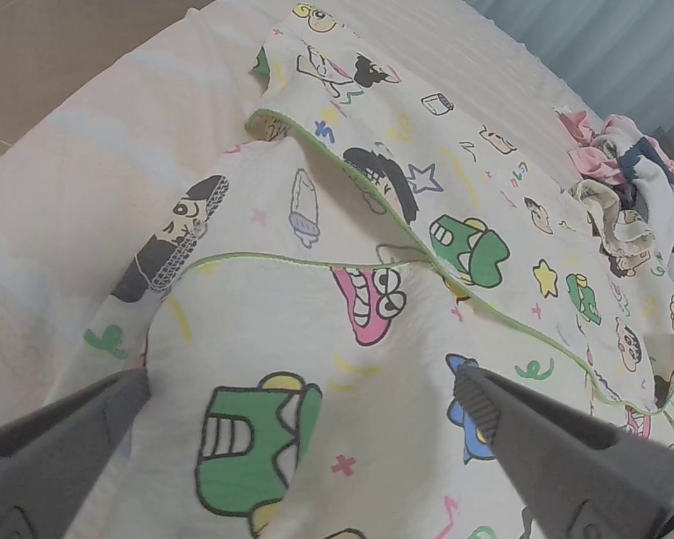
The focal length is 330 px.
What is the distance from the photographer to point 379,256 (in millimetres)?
167

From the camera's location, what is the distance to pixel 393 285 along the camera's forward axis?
0.527ft

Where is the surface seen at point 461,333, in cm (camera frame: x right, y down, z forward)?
(5.2, 2.7, 13.5)

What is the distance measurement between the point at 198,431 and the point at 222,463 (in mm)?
10

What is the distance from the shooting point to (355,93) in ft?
0.706

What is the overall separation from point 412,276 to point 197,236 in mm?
98

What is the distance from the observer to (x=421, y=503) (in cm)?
8.8

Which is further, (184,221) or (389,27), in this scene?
(389,27)

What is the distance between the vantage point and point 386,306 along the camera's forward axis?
6.08 inches

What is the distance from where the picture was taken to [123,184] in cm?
11.9

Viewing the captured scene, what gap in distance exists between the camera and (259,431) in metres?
0.082

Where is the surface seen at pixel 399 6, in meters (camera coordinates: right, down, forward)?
(0.114, -0.419, 0.426)

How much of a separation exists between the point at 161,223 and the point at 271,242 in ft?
0.151

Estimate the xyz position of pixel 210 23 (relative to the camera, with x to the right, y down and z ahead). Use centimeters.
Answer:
(-9.8, -19.2, 20.1)

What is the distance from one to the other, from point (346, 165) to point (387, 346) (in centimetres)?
8.1

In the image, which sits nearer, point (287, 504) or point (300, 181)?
point (287, 504)

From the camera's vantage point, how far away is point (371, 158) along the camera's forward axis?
0.151 m

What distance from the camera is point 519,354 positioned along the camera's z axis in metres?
0.160

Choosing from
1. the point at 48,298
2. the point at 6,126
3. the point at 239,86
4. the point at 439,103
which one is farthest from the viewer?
the point at 6,126

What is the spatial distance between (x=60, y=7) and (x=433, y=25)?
1.125 metres

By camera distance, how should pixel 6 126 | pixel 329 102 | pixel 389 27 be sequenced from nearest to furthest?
pixel 329 102 → pixel 389 27 → pixel 6 126

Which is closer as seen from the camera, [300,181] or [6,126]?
[300,181]
